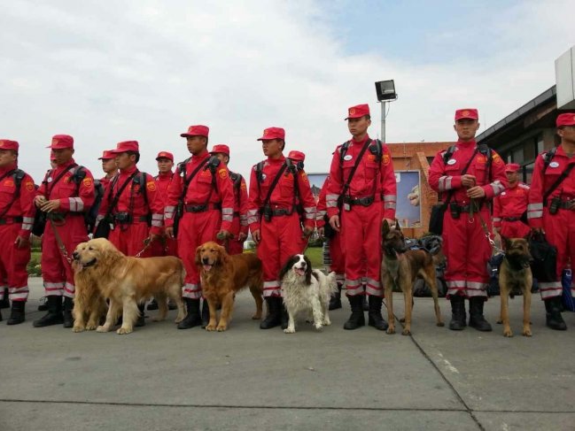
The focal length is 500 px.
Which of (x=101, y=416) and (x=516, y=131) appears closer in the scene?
(x=101, y=416)

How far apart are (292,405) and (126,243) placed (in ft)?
14.8

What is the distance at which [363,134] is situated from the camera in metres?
6.22

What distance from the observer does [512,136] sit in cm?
1896

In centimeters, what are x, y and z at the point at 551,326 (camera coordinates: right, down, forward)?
(309, 130, 583)

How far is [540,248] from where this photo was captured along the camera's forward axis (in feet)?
18.8

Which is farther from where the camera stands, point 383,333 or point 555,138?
point 555,138

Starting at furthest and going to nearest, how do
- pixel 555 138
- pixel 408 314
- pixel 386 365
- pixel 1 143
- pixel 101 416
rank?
1. pixel 555 138
2. pixel 1 143
3. pixel 408 314
4. pixel 386 365
5. pixel 101 416

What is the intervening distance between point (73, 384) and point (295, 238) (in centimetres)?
317

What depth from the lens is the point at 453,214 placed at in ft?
19.3

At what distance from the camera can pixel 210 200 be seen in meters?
6.42

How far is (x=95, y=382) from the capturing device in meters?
3.96

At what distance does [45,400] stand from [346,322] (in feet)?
11.7

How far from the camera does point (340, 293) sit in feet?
29.8

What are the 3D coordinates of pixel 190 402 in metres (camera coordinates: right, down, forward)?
(-0.67, 1.30, 3.46)

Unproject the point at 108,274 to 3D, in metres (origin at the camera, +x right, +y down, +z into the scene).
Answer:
(-2.21, 0.73, 6.15)

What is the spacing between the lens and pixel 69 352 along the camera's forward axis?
5.03 m

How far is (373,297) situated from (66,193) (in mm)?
4236

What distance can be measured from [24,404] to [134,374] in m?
0.88

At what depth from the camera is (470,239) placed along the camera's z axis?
19.2ft

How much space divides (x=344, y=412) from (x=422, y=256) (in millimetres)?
3527

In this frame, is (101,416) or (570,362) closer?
(101,416)

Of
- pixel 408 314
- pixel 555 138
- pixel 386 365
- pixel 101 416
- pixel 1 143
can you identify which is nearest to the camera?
pixel 101 416
